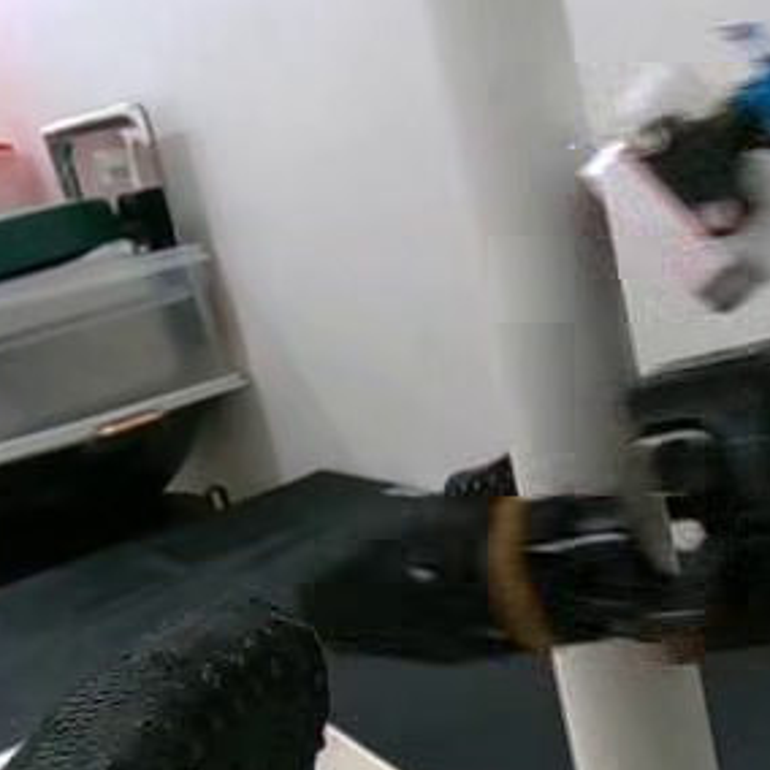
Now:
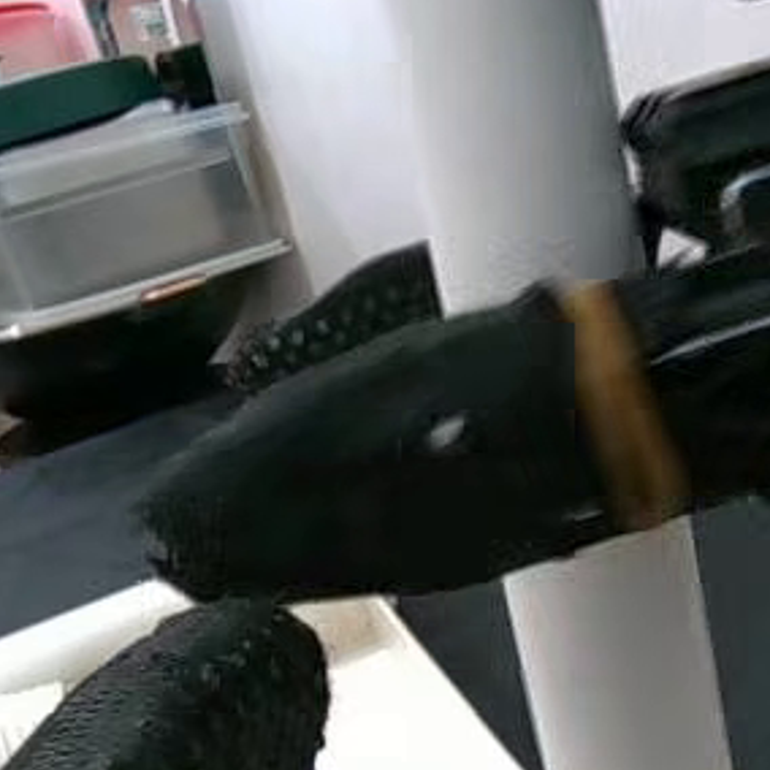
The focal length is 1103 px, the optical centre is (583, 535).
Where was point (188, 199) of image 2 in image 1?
[146, 335]
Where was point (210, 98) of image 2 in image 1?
[169, 240]
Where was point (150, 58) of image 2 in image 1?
[112, 200]
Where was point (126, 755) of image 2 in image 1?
on the gripper
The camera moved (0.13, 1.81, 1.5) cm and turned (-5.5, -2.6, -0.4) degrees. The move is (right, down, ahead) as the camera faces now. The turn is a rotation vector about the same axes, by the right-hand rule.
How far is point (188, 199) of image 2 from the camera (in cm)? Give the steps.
Match in image 1: (146, 335)
Lens distortion: small
Corrected for the turn = (146, 335) rotated by (5.5, 2.6, 0.4) degrees = (196, 225)
Disparity in y = 225 - 199 = 26 px
Pixels from centre = 225 - 535 = -310 px
Depth = (focal length * move down - pixels from centre * move ahead) / disparity = (1103 * 1.81 - (-310) * 1.5) / 26 = (1996.43 - (-465)) / 26 = 2461.43 / 26 = 94.7 cm
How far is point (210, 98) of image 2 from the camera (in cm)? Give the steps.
Match in image 1: (169, 240)
Lens distortion: small
Corrected for the turn = (169, 240) rotated by (5.5, 2.6, 0.4) degrees = (216, 126)
Disparity in y = 126 - 98 = 28 px
Pixels from centre = 126 - 535 = -409 px
Depth = (focal length * move down - pixels from centre * move ahead) / disparity = (1103 * 1.81 - (-409) * 1.5) / 28 = (1996.43 - (-613.5)) / 28 = 2609.93 / 28 = 93.2 cm
